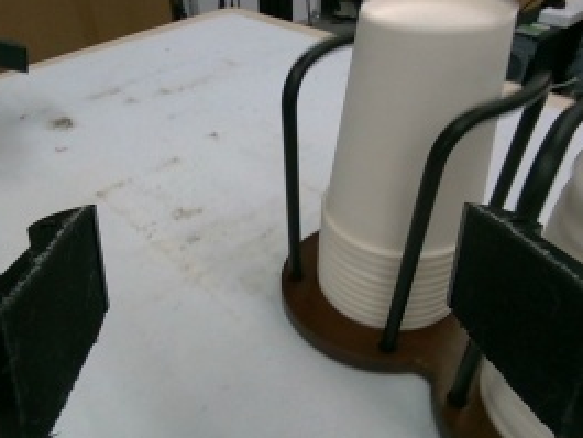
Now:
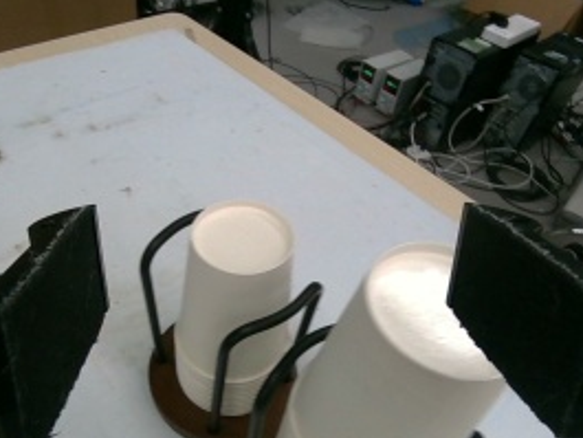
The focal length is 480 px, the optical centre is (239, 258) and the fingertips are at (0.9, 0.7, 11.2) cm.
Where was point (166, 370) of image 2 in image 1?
[306, 288]
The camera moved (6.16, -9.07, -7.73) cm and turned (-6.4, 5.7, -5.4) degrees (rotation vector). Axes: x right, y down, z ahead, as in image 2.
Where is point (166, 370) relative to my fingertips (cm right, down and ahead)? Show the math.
Match in image 1: (306, 288)
Lens distortion: small
With the camera's turn undone = (306, 288) rotated by (6.4, -5.7, 5.4) degrees = (257, 238)
Shift in y = 238 − 370 = -132 px
Pixels from centre = 238 − 258 = -20 px
Depth = (focal length × move down − pixels from centre × move ahead) ÷ shift = (480 × (-9.07) − (-20) × (-7.73)) ÷ (-132) = (-4353.6 − 154.6) ÷ (-132) = -4508.2 ÷ (-132) = 34.2 cm
Right of the camera = (x − centre x) × depth ÷ focal length = (166 − 239) × 34.2 ÷ 480 = -5.2 cm
Down from the camera = (y − centre y) × depth ÷ focal length = (370 − 258) × 34.2 ÷ 480 = 8.0 cm
Offset = (right, down, depth) − fingertips = (-5.2, 8.0, 34.2) − (0.9, 0.7, 11.2) = (-6.1, 7.3, 23.0) cm
Between the fingers? no
